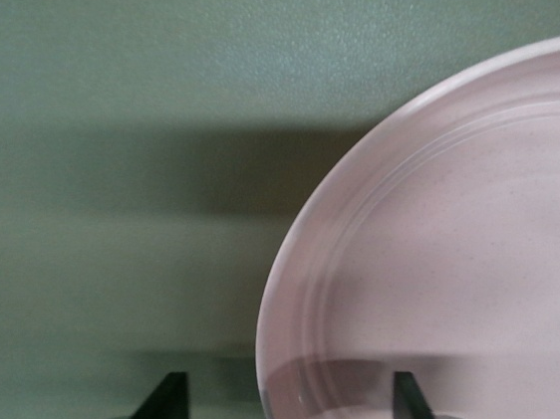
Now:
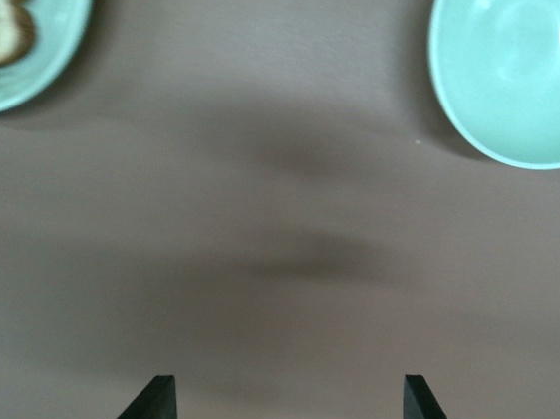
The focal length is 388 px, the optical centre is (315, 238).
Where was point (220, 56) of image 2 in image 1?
out of view
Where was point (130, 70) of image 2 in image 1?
out of view
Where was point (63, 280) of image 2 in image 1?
[110, 284]
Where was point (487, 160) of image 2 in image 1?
out of view
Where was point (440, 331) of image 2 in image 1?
out of view
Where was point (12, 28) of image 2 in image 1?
out of view
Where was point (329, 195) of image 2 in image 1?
out of view
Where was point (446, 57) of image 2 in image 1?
out of view
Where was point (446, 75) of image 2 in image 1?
out of view
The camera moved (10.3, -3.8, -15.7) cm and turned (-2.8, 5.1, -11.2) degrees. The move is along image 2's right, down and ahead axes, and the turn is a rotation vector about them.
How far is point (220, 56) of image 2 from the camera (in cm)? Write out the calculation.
Same point in image 1: out of view, so can't triangulate
Estimated depth ~ 23.8 cm
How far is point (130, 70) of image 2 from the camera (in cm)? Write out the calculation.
Same point in image 1: out of view, so can't triangulate
Estimated depth ~ 24.1 cm
